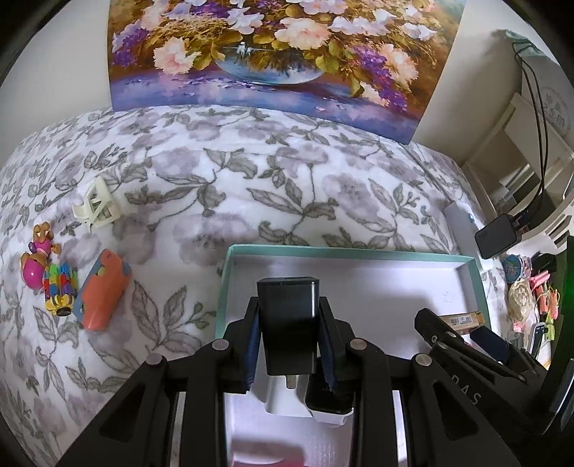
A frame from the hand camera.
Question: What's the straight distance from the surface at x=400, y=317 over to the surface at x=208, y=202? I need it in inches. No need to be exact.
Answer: Approximately 9 inches.

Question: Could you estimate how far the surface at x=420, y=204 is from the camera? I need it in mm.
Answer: Approximately 266 millimeters.

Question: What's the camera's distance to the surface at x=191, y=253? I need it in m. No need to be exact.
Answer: Depth: 0.18 meters.

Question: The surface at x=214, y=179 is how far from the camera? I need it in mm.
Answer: It's roughly 223 millimeters from the lens.

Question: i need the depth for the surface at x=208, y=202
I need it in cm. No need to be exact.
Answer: The surface at x=208, y=202 sits about 21 centimeters away.

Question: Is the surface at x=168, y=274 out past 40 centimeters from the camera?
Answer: no

